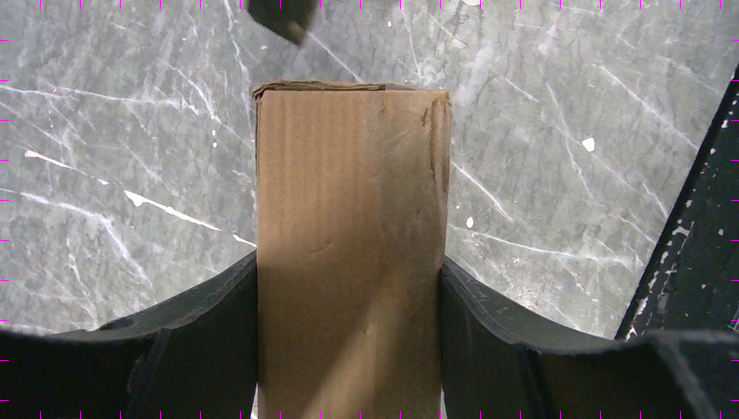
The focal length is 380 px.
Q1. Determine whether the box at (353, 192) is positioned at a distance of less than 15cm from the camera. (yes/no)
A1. yes

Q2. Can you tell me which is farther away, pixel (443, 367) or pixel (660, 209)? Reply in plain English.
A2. The farther one is pixel (660, 209).

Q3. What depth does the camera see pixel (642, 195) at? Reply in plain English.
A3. 28.0cm from the camera.

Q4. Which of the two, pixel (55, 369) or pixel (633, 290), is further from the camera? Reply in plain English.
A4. Pixel (633, 290) lies farther out.

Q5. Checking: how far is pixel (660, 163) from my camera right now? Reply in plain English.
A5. About 27.7cm from the camera.

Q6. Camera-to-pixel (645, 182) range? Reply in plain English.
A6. Roughly 27.9cm.

